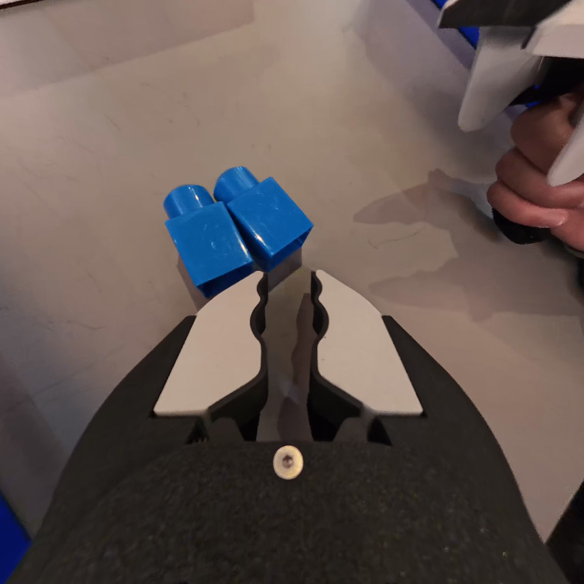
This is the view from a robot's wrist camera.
viewer distance to point <513, 393>: 17 centimetres
the grey tabletop at <347, 132> distance from viewpoint: 19 centimetres
viewer distance to point <558, 64>: 12 centimetres
point <522, 275> depth estimate: 19 centimetres
